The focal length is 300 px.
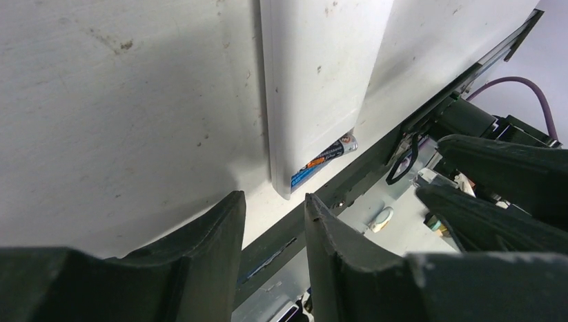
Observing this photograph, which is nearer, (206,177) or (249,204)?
(206,177)

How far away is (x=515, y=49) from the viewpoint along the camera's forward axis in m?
0.54

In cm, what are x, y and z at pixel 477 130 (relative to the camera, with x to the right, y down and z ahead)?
(22.5, -3.6, 34.3)

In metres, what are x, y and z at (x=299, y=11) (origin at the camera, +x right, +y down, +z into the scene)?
(0.004, -0.040, 0.080)

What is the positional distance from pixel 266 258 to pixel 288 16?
0.765 feet

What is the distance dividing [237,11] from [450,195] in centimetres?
12.2

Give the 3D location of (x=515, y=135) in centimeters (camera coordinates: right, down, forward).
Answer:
(24.9, -2.7, 31.8)

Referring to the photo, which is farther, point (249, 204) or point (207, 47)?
point (249, 204)

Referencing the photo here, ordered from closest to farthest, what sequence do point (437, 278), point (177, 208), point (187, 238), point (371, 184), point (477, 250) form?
point (437, 278), point (187, 238), point (177, 208), point (477, 250), point (371, 184)

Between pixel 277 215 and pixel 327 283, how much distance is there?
155 millimetres

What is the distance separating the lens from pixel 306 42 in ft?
0.29

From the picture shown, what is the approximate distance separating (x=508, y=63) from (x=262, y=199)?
62.4 centimetres

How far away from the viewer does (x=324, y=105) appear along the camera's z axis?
0.397 feet

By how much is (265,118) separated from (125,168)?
60 millimetres

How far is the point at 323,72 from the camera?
10.5 centimetres

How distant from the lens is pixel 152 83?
82mm

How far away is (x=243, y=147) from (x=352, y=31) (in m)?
0.07

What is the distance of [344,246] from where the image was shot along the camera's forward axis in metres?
0.08

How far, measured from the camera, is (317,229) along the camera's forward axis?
9.6cm

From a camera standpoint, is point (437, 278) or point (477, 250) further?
point (477, 250)

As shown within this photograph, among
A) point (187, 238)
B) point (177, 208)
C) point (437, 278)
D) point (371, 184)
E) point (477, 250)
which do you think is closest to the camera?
point (437, 278)

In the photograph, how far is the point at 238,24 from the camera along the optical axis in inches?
3.53

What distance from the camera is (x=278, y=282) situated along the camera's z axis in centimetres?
39.8
